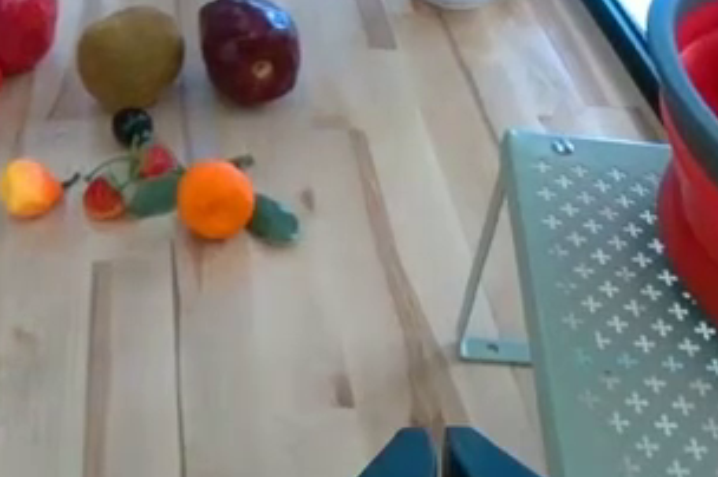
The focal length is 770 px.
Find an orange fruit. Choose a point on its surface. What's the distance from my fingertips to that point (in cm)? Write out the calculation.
Where the fingertips would meet: pixel (452, 472), depth ≈ 10.9 cm
Orange fruit: pixel (213, 192), depth ≈ 42.5 cm
Ahead = object depth - fingertip depth = 42.5 - 10.9 = 31.6 cm
Right of the fingertips ≈ -10.1 cm
Down from the fingertips ≈ -10.1 cm
Total distance = √(ahead² + right² + down²) = √(31.6² + (-10.1)² + (-10.1)²) = 34.7 cm
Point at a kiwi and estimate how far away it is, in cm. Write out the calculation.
Pixel: (131, 50)
Edge pixels: (83, 83), (181, 35)
Size in pixels = √((181 - 83)² + (83 - 35)²) = 109 px
True size ≈ 6.9 cm
Depth = focal length × true size / size in pixels = 770 × 6.9 / 109 = 48.7 cm
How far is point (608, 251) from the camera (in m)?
0.284
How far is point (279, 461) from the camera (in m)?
0.366
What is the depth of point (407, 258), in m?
0.457
